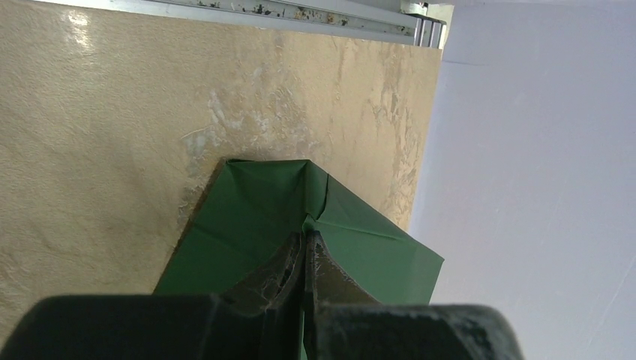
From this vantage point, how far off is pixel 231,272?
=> Around 16.7 centimetres.
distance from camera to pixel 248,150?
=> Around 18.7 centimetres.
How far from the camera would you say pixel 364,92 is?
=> Around 26.7 centimetres.
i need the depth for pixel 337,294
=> Around 7.8 centimetres.
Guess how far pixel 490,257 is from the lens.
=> Around 42.8 centimetres.
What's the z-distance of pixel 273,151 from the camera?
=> Around 20.3 centimetres.
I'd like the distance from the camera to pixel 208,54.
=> Around 15.1 centimetres.
